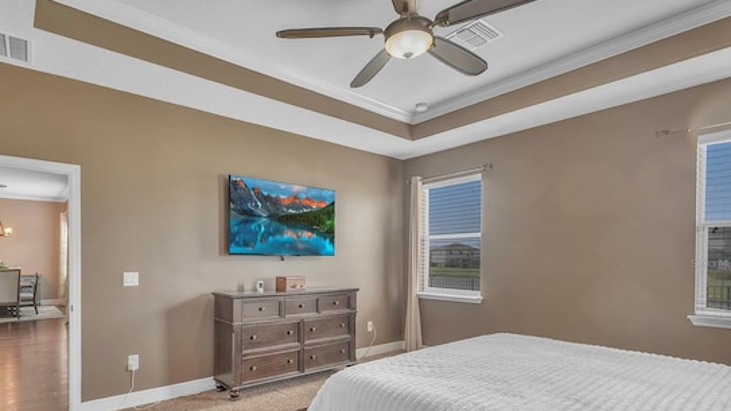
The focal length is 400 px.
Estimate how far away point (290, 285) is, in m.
4.043
